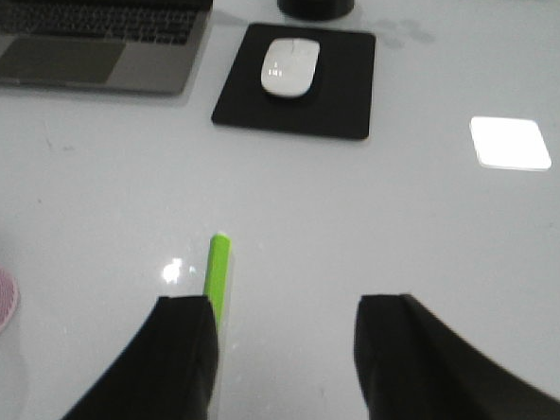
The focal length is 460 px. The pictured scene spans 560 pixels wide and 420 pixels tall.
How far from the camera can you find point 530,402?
0.070 metres

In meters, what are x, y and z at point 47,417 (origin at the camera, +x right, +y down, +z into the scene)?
(-0.149, 0.133, 0.301)

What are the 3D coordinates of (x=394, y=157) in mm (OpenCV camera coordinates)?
(112, -51, 454)

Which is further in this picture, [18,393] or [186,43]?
[186,43]

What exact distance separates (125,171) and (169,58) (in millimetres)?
172

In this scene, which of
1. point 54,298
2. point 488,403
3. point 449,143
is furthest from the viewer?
point 449,143

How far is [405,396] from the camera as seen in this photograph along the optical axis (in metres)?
0.080

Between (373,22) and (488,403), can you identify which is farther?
(373,22)

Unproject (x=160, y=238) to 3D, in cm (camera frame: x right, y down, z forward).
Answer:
(-10.0, 2.4, 38.9)

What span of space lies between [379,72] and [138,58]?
0.913 feet

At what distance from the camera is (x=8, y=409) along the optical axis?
0.997 ft

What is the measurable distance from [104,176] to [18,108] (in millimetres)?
148

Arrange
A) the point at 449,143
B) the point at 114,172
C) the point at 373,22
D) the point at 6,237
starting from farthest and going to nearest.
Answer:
the point at 373,22 > the point at 449,143 > the point at 114,172 > the point at 6,237

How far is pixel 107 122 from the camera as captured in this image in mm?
478

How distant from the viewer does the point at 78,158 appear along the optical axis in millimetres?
446

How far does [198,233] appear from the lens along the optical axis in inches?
15.48

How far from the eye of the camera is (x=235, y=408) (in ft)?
1.005

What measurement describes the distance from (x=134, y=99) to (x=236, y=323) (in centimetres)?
28.5

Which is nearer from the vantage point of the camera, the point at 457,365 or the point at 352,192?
the point at 457,365

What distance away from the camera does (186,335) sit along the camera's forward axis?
9.2 centimetres

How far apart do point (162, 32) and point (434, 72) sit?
0.329m

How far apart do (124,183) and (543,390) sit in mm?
367

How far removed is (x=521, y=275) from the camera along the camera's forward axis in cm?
37.3
